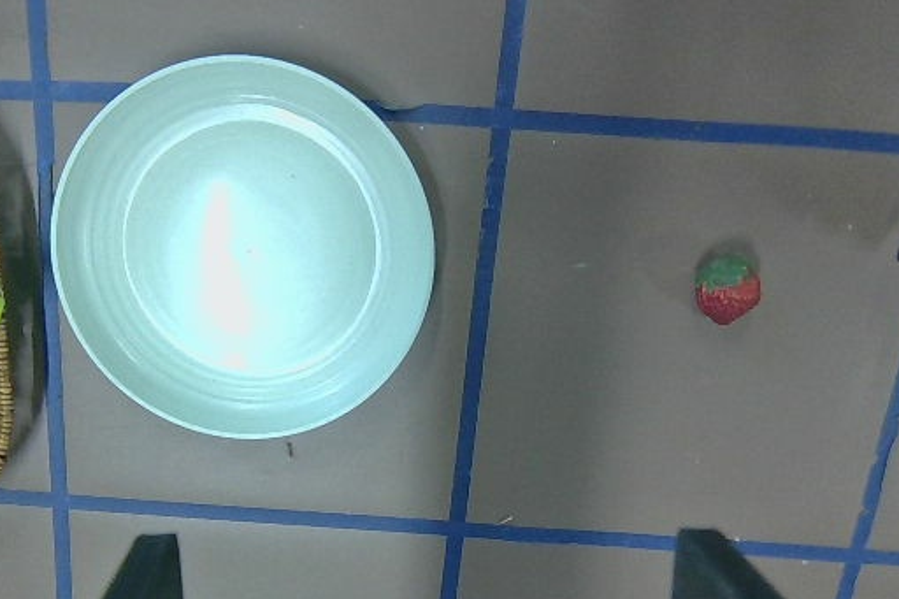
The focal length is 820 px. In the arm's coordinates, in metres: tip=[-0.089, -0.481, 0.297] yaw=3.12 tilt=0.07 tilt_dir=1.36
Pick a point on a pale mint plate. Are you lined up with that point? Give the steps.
Pale mint plate: pixel (244, 238)
Going straight down, the gripper lands at: (407, 277)
Gap right in the image ≈ -0.086 m
Gap up in the image ≈ 0.020 m
Image right, in the arm's axes = (cos(yaw), sin(yaw)) = (cos(3.12), sin(3.12)) = (-1.000, 0.022)
Image up, in the arm's axes = (-sin(yaw), cos(yaw)) = (-0.022, -1.000)
Move = gap right × image right + gap up × image up = -0.086 × (-1.000, 0.022) + 0.020 × (-0.022, -1.000) = (0.086, -0.022) m
Target = tip + move = (-0.089, -0.481) + (0.086, -0.022) = (-0.003, -0.503) m
Length of the move = √(0.086² + (-0.022)²) = 0.089 m
Lined up (within 0.02 m)? 0.089 ≥ 0.02, so no
